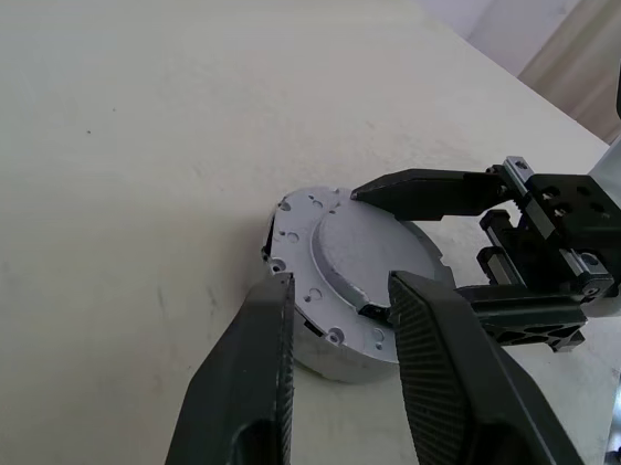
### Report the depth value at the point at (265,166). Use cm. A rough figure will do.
26 centimeters

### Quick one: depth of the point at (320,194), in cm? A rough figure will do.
21 centimeters

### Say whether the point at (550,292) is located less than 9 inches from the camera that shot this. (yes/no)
Yes

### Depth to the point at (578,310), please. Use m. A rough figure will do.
0.17 meters

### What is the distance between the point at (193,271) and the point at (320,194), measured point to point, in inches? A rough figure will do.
3 inches

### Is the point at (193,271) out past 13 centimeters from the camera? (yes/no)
Yes

